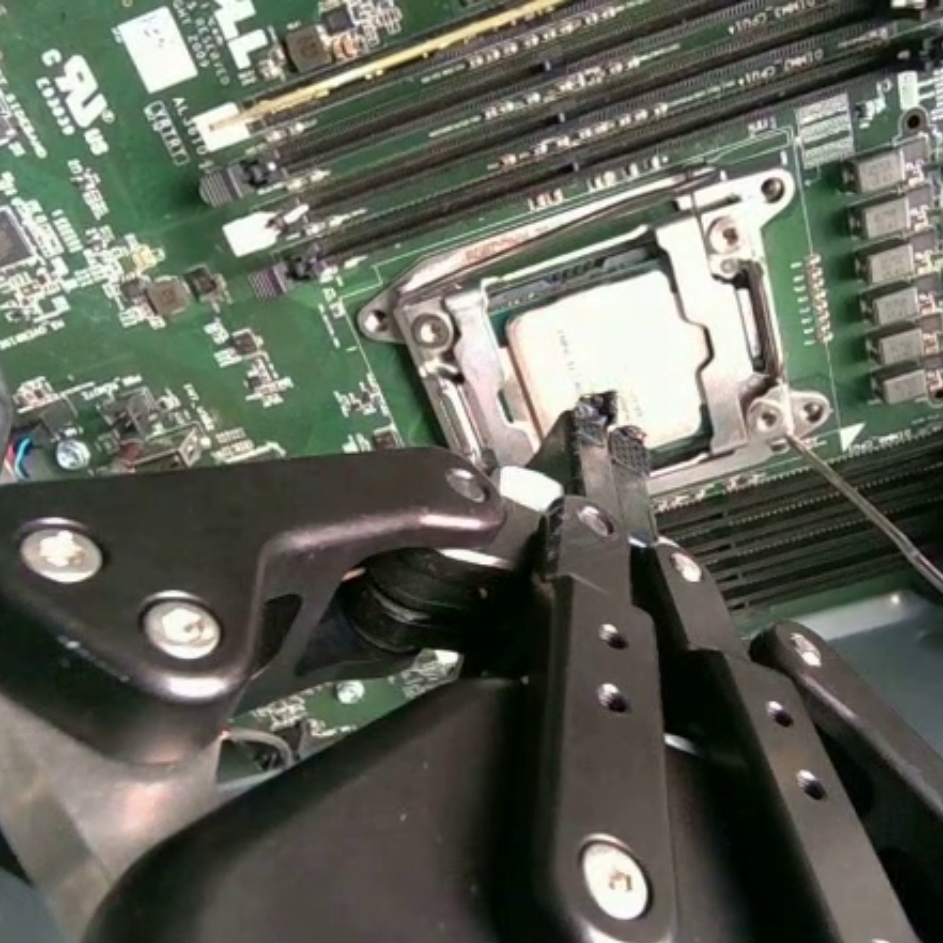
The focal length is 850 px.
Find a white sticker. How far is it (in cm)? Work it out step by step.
Position in the image: (152, 37)
Edges: (133, 62), (182, 39)
Size in the image = sqrt((182 - 133)**2 + (62 - 39)**2) = 54 px
Physical size ~ 1.1 cm
Distance from the camera = focal length * physical size / size in the image = 850 * 1.1 / 54 = 17.3 cm
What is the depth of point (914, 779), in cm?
10.0
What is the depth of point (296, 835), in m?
0.064
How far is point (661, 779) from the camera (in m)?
0.077
